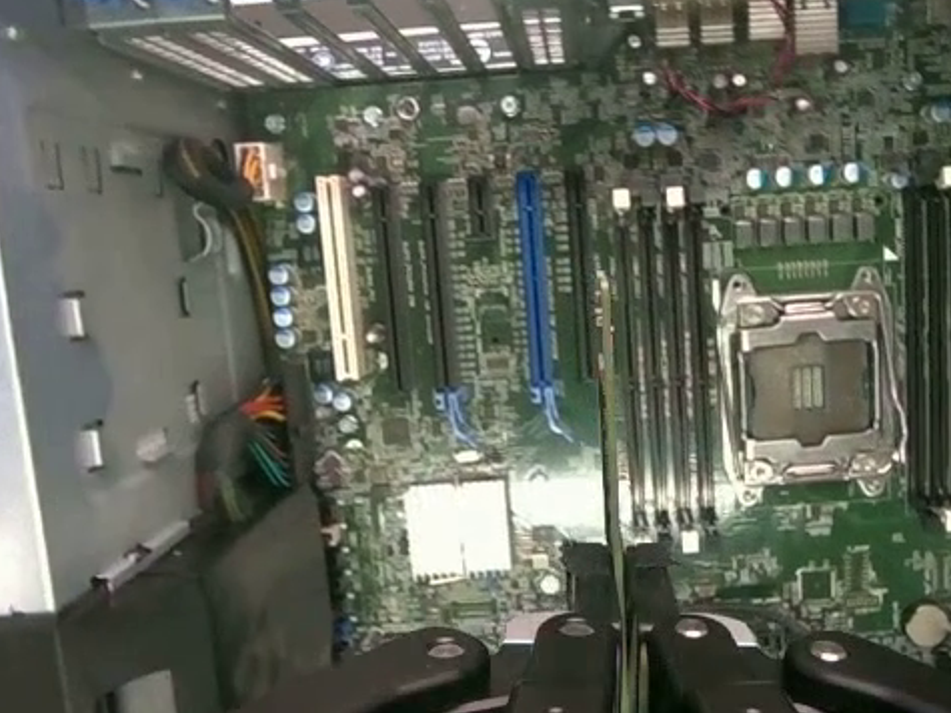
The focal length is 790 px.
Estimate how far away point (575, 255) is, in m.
0.333
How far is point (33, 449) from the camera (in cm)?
20.5
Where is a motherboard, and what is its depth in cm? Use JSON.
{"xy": [793, 243], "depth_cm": 33.8}
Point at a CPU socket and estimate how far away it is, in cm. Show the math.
Location: (811, 409)
Opposite edges: (804, 294), (816, 478)
Apparent span = sqrt((816 - 804)^2 + (478 - 294)^2) = 184 px
True span: about 8.2 cm
Depth = focal length * true span / apparent span = 790 * 8.2 / 184 = 35.2 cm
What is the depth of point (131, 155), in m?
0.258
